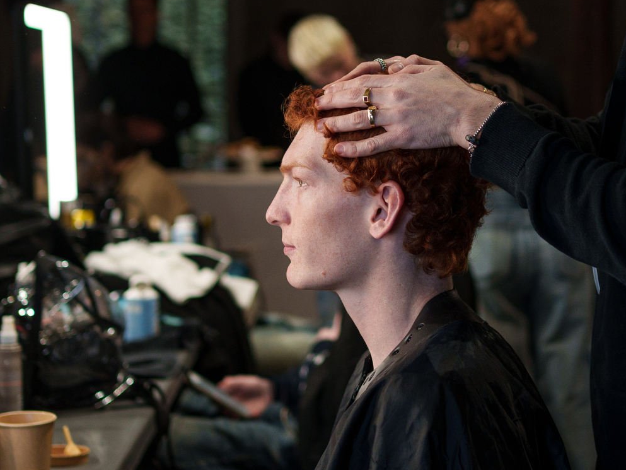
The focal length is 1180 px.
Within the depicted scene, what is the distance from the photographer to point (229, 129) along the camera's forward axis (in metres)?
9.50

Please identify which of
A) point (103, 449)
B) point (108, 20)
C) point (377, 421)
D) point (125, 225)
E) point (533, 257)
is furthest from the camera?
point (108, 20)

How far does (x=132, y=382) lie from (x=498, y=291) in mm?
1226

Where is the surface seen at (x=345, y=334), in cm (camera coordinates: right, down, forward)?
(6, 20, 240)

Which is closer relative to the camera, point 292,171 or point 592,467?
point 292,171

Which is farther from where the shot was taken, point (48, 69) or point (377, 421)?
point (48, 69)

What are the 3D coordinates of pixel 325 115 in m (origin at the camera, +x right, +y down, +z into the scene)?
(0.01, -0.14, 1.37)

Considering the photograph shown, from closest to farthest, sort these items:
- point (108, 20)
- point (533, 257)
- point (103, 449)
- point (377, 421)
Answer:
1. point (377, 421)
2. point (103, 449)
3. point (533, 257)
4. point (108, 20)

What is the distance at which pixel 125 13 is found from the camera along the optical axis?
30.5 feet

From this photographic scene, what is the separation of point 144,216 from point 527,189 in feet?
11.3

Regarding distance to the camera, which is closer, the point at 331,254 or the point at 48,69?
the point at 331,254

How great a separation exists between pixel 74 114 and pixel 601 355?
2.35 metres

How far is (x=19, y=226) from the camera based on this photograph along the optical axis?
9.47 feet

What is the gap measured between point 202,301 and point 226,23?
253 inches

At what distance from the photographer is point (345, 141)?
1.33m

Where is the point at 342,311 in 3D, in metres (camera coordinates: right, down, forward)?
(0.07, 0.17, 2.76)

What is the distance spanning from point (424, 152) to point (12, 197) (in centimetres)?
183

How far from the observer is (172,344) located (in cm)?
272

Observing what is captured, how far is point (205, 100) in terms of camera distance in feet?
31.3

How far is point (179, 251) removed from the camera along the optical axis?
340 cm

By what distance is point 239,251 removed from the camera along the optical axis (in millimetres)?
5382

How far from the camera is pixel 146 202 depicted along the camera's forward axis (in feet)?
15.6

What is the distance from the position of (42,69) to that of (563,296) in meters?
1.46
